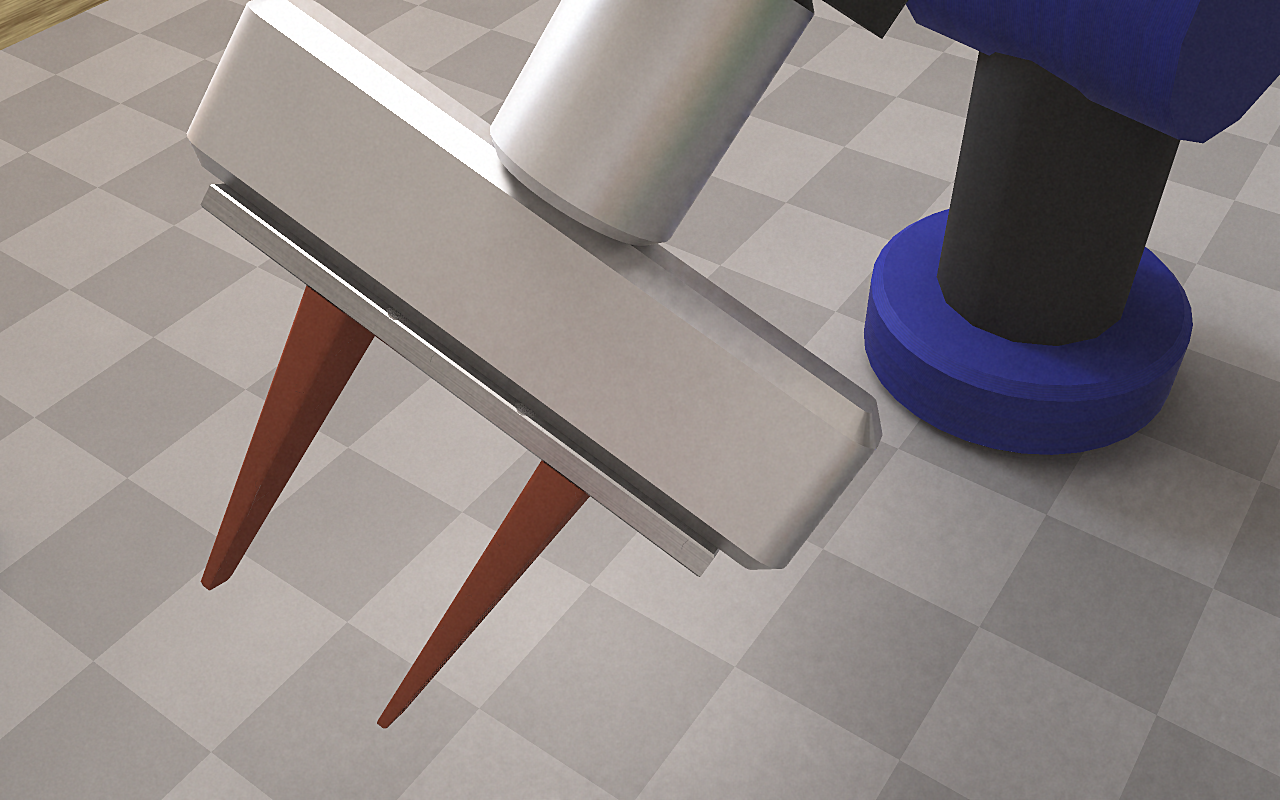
Q1. What's the depth of the spot at (x=260, y=387) in this frame (centimeters)?
A1. 47.8 centimeters

Q2. Looking from the camera, how much further away is the spot at (x=1179, y=316) than the spot at (x=876, y=793) (centimeters)?
A2. 9.5 centimeters

Q3. Give me the depth of the spot at (x=611, y=306). Give it in centimeters.
A3. 23.4 centimeters

